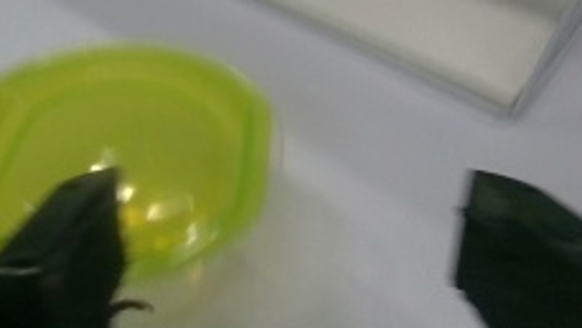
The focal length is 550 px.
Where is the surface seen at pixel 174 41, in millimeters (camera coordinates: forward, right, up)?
(314, -67, 70)

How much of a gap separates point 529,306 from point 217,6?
0.30 m

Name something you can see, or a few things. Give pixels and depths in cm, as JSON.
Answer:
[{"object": "green-lidded container", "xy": [118, 151], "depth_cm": 17.5}]

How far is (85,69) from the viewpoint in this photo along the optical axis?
0.641ft

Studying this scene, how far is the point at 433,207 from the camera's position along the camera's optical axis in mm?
250

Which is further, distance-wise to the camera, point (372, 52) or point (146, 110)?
point (372, 52)

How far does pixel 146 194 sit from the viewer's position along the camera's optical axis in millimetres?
167

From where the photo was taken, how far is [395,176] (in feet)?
0.85

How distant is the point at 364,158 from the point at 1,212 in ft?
0.54

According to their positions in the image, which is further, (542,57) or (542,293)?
(542,57)

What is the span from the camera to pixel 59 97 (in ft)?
0.61

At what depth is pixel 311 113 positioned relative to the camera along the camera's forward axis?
0.931 ft

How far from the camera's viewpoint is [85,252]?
76 mm

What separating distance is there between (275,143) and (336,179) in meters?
0.03

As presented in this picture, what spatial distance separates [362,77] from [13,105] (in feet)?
0.61

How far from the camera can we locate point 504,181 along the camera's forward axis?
0.10 metres

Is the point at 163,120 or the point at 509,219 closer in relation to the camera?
the point at 509,219

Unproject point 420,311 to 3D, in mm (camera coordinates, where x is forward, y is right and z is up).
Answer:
(214, 49, -56)
